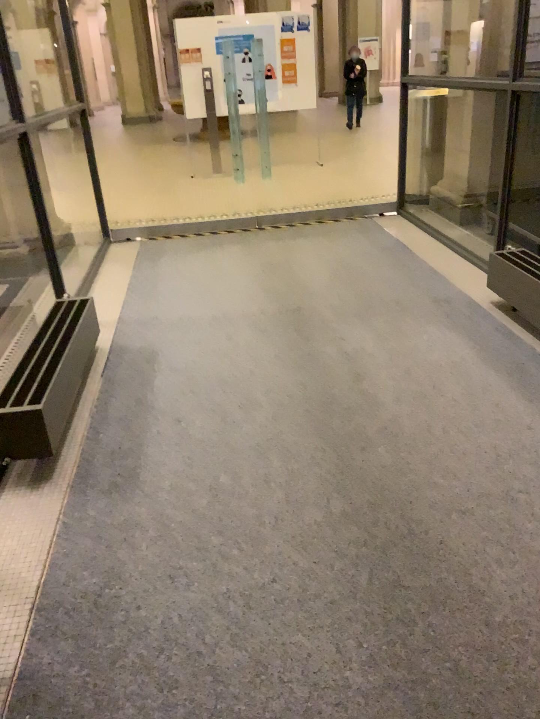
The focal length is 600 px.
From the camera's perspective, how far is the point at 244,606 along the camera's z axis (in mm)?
1654

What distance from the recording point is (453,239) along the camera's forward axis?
4.64 meters

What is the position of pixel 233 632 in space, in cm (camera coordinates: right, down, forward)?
(-9, 74, 158)

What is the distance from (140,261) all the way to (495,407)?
10.3 feet

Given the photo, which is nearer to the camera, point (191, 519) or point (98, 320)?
point (191, 519)

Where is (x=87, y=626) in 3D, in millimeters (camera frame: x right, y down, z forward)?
(-495, 750, 1631)

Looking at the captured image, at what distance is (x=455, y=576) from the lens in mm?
1691

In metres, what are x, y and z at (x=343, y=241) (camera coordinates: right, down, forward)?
(0.60, -0.89, 4.81)

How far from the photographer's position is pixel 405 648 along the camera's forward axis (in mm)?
1501

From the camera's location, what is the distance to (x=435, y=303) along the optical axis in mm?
3547

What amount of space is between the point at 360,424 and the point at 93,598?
1.21m

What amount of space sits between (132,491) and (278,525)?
564mm

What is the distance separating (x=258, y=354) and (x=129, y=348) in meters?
0.73

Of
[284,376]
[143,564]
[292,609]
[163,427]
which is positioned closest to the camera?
[292,609]

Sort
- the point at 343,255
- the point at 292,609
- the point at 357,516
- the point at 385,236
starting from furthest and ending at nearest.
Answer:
the point at 385,236
the point at 343,255
the point at 357,516
the point at 292,609

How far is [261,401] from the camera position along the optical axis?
2654 millimetres

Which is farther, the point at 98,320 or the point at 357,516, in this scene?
the point at 98,320

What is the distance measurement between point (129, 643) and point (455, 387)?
5.60 ft

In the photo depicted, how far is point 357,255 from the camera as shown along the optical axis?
176 inches

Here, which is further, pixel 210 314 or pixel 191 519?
pixel 210 314

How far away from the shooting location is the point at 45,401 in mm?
2307

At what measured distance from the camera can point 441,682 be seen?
1.41 meters

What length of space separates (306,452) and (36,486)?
102 centimetres
